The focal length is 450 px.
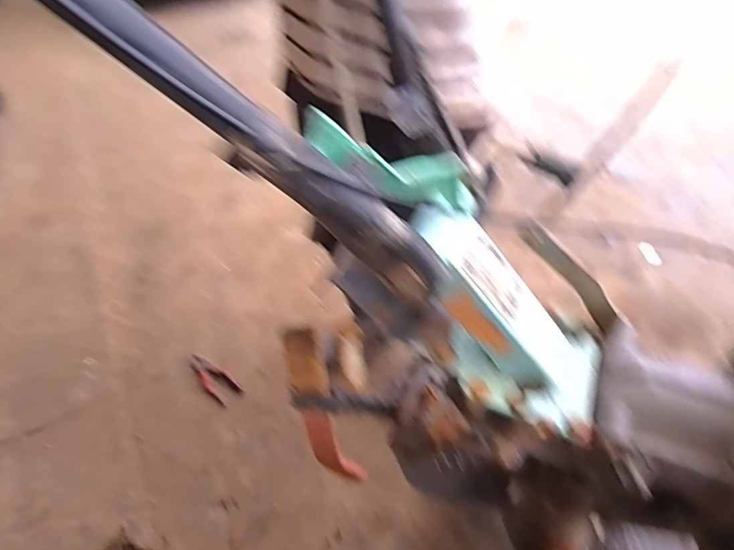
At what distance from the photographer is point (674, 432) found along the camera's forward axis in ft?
1.185

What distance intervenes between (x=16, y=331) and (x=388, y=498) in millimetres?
1167

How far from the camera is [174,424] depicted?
39.48 inches

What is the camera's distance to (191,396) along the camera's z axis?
1.067m

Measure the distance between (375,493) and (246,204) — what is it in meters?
1.225

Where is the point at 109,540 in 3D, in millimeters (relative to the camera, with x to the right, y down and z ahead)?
(-470, 485, 822)

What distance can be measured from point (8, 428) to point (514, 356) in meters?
1.162

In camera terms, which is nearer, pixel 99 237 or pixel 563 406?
pixel 563 406

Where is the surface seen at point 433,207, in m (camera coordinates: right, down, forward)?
(0.052, -0.052, 0.347)

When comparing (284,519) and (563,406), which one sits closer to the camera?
(563,406)

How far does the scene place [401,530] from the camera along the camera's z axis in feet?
2.643

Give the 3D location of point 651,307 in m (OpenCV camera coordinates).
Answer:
(0.743, 0.085, 1.130)

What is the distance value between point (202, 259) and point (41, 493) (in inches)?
31.43

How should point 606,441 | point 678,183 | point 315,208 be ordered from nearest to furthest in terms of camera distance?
point 315,208 → point 606,441 → point 678,183

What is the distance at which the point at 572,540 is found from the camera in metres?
0.576

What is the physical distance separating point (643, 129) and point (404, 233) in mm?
1918

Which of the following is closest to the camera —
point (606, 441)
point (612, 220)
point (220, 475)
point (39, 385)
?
point (606, 441)

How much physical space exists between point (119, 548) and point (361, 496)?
440 mm

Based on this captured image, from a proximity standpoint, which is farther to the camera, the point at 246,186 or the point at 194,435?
the point at 246,186

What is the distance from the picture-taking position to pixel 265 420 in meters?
1.000

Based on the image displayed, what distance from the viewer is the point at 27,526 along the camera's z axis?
867 mm

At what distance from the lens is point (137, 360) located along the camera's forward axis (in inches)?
45.95

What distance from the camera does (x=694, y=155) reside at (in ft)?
5.598
